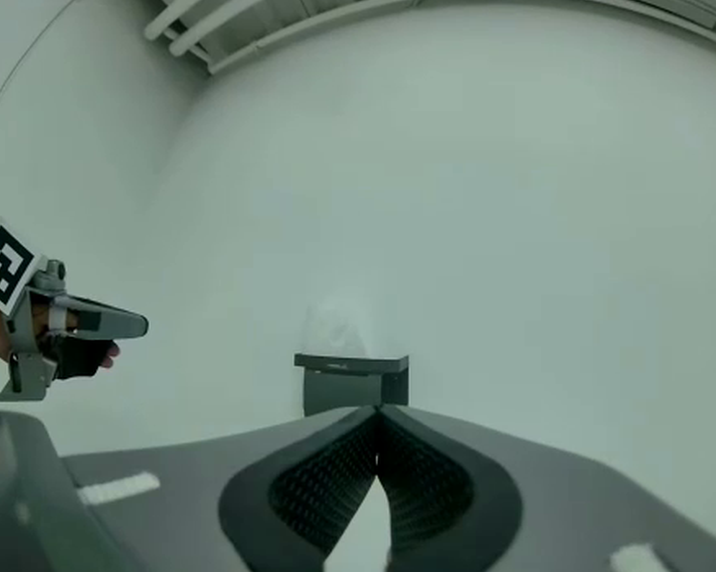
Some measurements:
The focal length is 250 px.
Tell me how much more distant the point at <514, 299> is than the point at <371, 433>. I need it in m. No need to be exact. Answer in JSON. -> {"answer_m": 0.34}
Between the point at <175, 401> and the point at <514, 299>, what's the distance (m)? No need to be exact. Answer in JSON. -> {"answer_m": 0.98}
Which of these is closer to the viewer: the point at <205, 250> or the point at <159, 252>? Answer in JSON. -> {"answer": "point at <205, 250>"}
Need depth of the point at <175, 401> from the camera. I need it in m. No need to be exact. Answer in JSON. -> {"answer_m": 0.66}
Depth comparison between the point at <252, 165> and the point at <456, 108>: which is farther? Answer in JSON. -> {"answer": "point at <252, 165>"}
